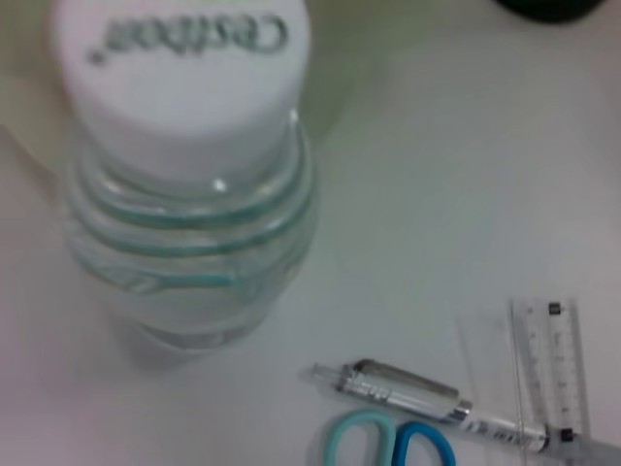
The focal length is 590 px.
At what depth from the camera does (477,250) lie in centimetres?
26.4

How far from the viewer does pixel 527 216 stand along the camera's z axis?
0.273 metres

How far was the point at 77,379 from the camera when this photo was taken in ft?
0.736

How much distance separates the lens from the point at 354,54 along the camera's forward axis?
0.284 metres

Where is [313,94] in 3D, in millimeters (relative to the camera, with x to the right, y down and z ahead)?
(5, -65, 275)

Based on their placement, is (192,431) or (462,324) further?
(462,324)

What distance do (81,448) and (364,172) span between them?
160 millimetres

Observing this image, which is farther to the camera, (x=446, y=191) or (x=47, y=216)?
(x=446, y=191)

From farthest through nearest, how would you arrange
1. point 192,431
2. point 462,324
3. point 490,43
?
1. point 490,43
2. point 462,324
3. point 192,431

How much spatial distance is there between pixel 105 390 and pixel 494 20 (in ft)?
0.826

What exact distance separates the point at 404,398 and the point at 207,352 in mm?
79

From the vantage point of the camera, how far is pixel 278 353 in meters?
0.238

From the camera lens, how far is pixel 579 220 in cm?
27.6

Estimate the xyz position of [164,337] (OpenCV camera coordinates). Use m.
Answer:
(-0.054, 0.040, 0.232)

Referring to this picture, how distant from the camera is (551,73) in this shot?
298 mm

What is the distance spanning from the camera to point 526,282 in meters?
0.263

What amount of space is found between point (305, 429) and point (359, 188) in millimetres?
105

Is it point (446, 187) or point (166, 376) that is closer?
point (166, 376)

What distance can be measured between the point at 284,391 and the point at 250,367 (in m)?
0.016

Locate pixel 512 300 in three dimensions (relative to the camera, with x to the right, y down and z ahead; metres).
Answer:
(0.091, 0.028, 0.260)

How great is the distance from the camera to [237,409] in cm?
23.0

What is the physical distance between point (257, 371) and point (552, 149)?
0.175m

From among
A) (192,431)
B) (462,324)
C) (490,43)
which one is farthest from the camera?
(490,43)
